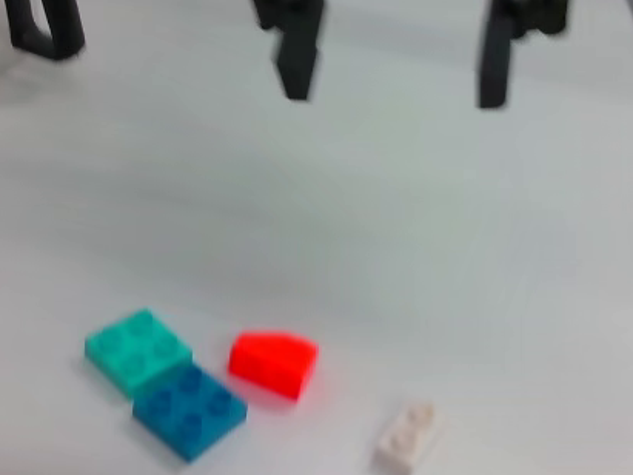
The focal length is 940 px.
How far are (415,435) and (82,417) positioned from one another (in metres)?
0.126

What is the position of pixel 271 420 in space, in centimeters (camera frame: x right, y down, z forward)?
(-1.8, 7.1, 37.0)

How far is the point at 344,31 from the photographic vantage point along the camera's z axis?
2.117ft

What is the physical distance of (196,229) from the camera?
1.488 ft

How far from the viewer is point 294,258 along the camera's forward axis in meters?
0.449

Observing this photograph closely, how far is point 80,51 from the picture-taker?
0.518 m

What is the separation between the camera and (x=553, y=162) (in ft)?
1.818

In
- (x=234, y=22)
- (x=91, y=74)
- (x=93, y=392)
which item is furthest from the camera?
(x=234, y=22)

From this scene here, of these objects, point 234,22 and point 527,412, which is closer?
point 527,412

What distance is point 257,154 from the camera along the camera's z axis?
0.512 meters

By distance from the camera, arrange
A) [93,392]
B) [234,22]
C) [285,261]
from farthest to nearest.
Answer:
[234,22] > [285,261] > [93,392]

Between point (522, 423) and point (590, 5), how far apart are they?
17.84 inches

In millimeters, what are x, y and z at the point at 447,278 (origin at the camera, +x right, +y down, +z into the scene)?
(62, 19, 456)

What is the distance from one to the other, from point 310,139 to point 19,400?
0.786 ft

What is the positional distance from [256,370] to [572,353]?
145 mm

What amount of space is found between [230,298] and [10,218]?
11.4cm

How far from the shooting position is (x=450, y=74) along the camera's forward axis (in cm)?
61.8

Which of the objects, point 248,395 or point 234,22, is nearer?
point 248,395

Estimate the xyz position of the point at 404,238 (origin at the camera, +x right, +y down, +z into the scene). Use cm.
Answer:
(4.4, 0.0, 47.5)

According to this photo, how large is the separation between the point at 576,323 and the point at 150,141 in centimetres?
23.6

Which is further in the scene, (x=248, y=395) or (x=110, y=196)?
(x=110, y=196)

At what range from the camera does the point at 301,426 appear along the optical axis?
36.9 cm

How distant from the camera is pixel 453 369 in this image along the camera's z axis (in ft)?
1.342
